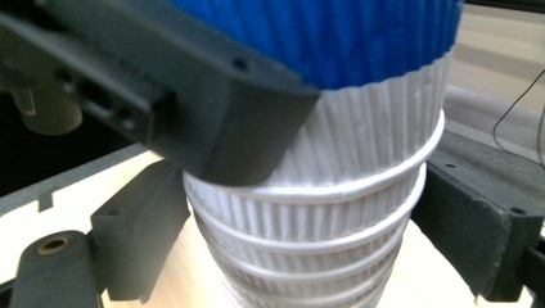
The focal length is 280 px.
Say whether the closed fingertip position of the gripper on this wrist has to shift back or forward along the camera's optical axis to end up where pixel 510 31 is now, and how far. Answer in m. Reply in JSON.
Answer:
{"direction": "forward", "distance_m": 1.100}

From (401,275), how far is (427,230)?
28.4 centimetres

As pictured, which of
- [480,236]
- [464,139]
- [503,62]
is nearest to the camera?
[480,236]

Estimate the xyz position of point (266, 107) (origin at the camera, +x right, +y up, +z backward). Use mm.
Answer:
(-1, 7, -43)

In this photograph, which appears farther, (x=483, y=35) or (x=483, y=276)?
(x=483, y=35)

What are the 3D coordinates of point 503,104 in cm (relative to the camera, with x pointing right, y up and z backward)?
(115.4, 24.5, -138.2)

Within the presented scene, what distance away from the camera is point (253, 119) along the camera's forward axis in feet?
0.143

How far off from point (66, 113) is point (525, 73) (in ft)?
5.560

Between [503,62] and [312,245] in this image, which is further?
[503,62]

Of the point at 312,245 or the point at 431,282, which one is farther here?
the point at 431,282

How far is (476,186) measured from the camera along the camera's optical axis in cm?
7.3

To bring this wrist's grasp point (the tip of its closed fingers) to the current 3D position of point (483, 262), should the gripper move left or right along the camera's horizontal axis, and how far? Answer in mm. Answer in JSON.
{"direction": "right", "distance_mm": 43}

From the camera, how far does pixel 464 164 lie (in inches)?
51.98

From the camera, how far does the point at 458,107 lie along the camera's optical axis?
1.634 meters

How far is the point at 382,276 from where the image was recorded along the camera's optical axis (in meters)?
0.081

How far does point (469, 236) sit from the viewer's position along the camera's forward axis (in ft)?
0.235

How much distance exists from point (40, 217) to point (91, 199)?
0.247 ft

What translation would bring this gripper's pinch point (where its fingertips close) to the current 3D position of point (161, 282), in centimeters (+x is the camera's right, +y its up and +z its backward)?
(-14.5, -15.3, -22.9)

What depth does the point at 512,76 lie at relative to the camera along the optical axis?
1.288m

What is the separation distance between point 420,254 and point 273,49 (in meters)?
0.375

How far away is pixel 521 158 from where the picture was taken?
4.304 feet

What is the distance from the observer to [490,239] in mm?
66

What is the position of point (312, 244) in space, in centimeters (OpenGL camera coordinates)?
(0.9, -2.0, -6.1)

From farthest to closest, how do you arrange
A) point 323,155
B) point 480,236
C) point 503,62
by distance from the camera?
point 503,62 → point 480,236 → point 323,155

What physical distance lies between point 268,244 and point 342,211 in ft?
0.059

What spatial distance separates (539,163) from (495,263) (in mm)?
1689

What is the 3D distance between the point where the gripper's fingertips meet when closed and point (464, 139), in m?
1.687
